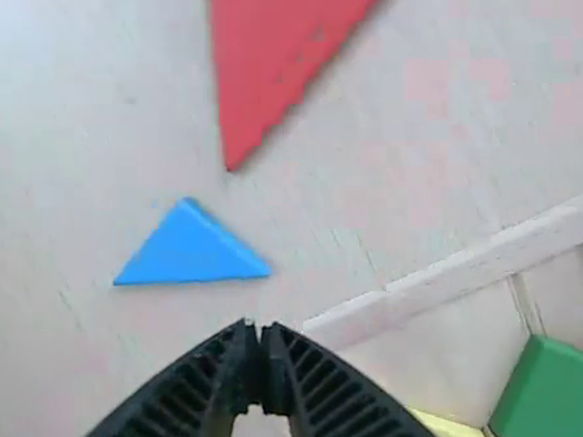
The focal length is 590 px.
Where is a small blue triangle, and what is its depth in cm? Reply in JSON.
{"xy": [193, 249], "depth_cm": 17.8}
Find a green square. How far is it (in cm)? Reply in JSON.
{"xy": [562, 397], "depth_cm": 19.8}
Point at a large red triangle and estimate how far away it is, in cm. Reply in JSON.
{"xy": [284, 30], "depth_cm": 16.5}
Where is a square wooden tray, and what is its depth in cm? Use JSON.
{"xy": [460, 272], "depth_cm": 19.1}
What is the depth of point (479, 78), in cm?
17.8
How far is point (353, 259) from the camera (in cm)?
18.8
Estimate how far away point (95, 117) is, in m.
0.173
